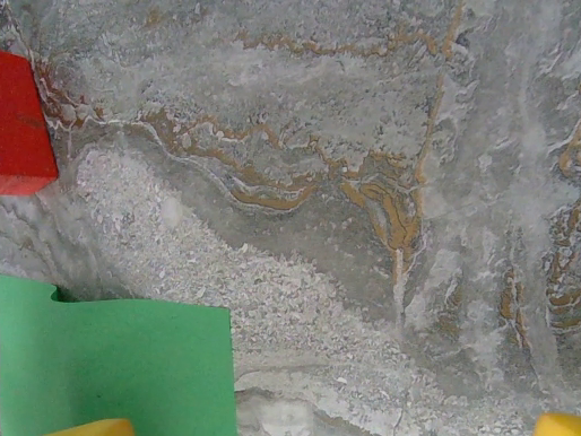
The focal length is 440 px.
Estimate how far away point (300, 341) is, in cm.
15.4
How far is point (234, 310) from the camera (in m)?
0.167
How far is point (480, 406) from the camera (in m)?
0.125
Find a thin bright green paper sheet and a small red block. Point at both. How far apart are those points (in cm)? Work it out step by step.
Thin bright green paper sheet: at (146, 362), depth ≈ 19.7 cm
Small red block: at (10, 160), depth ≈ 19.4 cm
Difference across the image ≈ 10.8 cm
Depth difference = 19.7 - 19.4 = 0.3 cm
Distance = √(difference across the image² + depth difference²) = √(10.8² + 0.3²) = 10.8 cm
